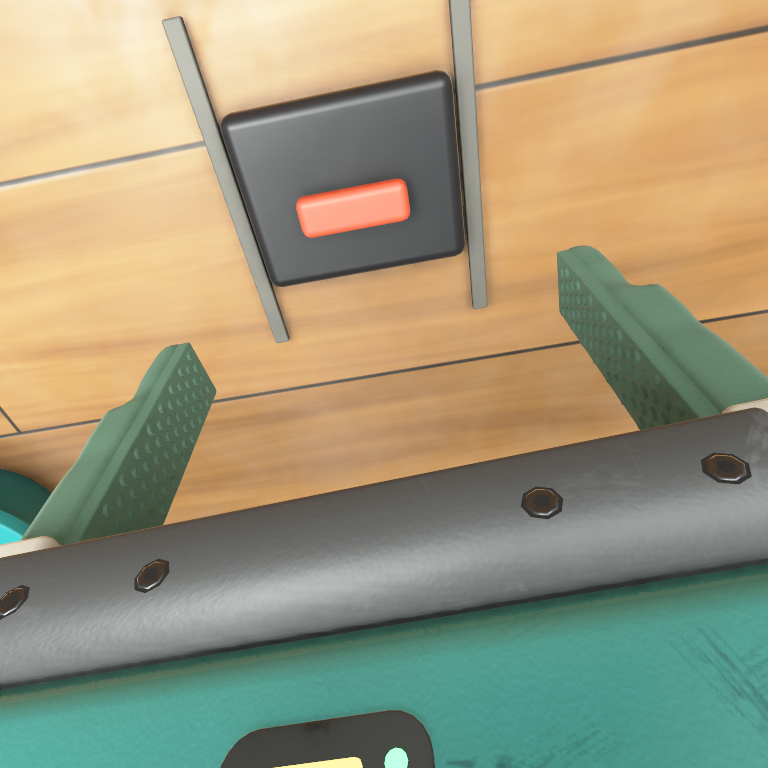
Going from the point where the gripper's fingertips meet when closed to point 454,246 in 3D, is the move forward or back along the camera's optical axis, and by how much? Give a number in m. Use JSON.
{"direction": "forward", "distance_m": 0.089}

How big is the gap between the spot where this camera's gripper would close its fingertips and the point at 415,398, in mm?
164

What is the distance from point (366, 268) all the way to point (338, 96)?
0.245 ft

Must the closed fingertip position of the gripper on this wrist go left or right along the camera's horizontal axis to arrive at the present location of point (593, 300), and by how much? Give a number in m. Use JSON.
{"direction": "right", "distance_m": 0.053}

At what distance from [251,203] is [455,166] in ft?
0.31

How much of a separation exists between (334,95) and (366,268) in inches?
2.96

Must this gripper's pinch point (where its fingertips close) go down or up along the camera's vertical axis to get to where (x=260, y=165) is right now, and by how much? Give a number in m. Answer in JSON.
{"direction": "up", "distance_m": 0.077}

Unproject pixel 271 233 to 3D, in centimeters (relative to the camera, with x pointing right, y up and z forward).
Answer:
(-5.3, 7.1, 23.4)

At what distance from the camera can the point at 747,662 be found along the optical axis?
4.1 cm

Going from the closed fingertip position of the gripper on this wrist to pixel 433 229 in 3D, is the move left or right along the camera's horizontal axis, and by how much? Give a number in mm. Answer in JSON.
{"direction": "right", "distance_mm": 27}

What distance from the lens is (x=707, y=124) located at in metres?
0.23

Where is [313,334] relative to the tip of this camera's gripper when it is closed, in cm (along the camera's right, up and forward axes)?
(-3.7, 1.1, 13.1)

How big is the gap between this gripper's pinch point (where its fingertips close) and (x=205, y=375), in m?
0.06

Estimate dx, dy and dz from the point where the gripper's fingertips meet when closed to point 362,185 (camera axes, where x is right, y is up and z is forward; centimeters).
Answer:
(-0.6, 7.0, 6.6)

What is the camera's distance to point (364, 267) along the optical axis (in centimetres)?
24.6

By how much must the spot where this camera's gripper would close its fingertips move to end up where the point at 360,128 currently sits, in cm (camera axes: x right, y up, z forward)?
(-0.7, 9.0, 5.7)

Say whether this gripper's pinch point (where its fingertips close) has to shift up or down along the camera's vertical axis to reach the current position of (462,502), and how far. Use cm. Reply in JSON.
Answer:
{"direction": "down", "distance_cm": 3.2}

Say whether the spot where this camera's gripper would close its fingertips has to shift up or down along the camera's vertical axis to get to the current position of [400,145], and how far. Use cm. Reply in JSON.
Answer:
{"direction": "up", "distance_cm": 8.5}

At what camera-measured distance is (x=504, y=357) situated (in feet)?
0.97

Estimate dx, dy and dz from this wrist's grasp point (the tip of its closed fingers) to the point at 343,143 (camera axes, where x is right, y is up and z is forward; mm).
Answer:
(-14, 85, 60)
